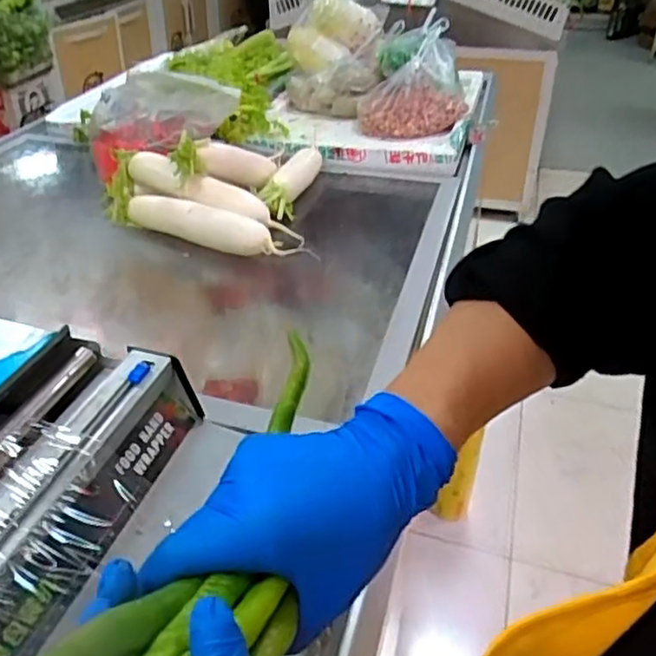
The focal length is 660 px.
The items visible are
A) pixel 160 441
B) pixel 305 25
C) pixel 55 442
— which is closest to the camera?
pixel 55 442

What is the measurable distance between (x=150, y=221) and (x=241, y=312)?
0.662 ft

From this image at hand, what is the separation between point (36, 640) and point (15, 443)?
125mm

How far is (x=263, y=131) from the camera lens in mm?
1320

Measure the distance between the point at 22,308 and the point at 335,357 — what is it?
48.4 centimetres

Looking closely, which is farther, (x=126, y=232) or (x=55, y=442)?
(x=126, y=232)

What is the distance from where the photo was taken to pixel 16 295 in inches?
38.86

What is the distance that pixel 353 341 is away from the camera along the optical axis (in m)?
1.029

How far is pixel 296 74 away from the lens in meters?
1.506

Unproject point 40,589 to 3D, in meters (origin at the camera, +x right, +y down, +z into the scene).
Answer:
(-0.180, 0.162, 0.418)

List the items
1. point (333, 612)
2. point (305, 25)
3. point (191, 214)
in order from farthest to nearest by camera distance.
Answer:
point (305, 25)
point (191, 214)
point (333, 612)

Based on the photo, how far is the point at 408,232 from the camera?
3.778 feet

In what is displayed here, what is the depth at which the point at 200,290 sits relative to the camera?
43.23 inches

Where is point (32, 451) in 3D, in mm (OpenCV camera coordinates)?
(-204, 85, 453)

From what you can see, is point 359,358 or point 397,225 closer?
point 359,358

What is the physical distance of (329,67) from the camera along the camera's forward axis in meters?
1.508

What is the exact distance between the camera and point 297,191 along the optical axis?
42.84 inches

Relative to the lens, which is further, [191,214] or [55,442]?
[191,214]

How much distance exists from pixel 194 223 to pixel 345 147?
0.437m

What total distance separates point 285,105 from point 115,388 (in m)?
1.125

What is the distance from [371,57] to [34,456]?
1.339 metres

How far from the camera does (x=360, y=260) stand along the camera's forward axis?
1.128 meters

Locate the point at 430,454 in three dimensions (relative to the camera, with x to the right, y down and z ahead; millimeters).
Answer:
(49, 60, 331)
